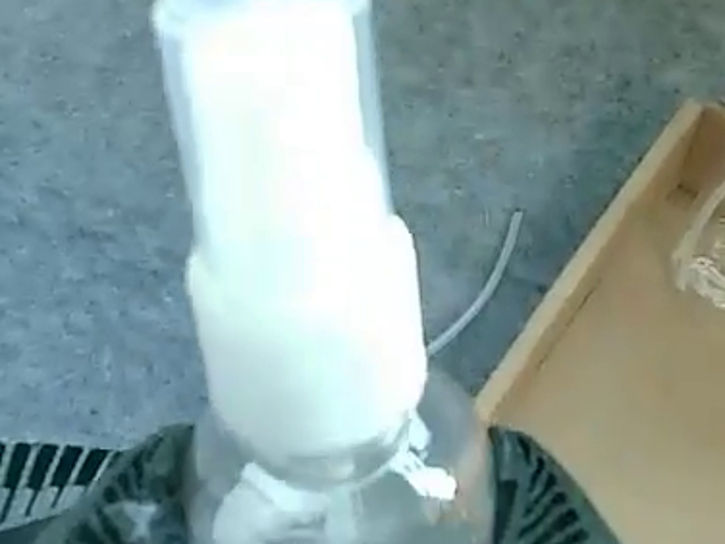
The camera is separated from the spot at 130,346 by 28.1 centimetres.
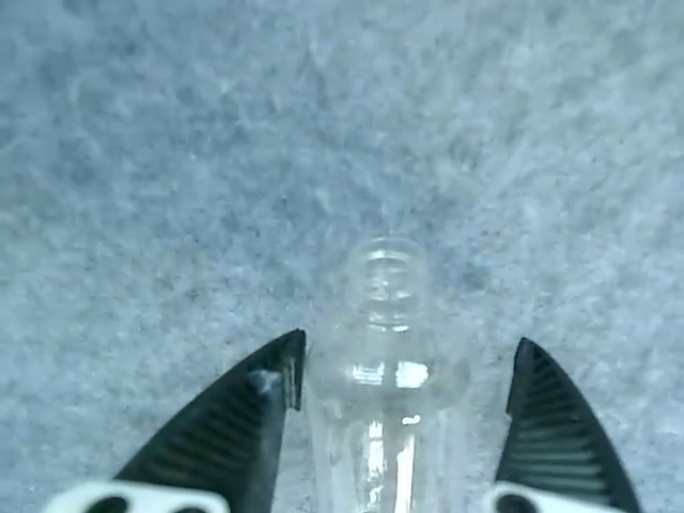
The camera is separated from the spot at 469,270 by 13.0 centimetres.
